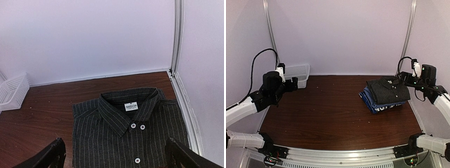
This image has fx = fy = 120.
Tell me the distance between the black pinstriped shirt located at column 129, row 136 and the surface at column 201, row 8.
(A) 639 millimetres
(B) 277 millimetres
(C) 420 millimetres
C
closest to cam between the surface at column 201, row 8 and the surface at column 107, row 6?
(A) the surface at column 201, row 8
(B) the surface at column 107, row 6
A
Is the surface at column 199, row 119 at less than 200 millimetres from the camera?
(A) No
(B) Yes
A
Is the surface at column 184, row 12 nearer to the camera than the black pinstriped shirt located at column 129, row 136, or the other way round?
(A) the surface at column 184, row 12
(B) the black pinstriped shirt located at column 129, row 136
B
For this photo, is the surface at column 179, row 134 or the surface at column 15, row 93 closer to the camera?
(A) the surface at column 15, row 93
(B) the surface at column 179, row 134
B
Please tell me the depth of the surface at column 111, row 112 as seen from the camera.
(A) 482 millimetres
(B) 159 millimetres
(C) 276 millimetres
C
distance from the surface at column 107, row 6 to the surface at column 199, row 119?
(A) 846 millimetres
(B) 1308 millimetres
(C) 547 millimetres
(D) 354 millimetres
C
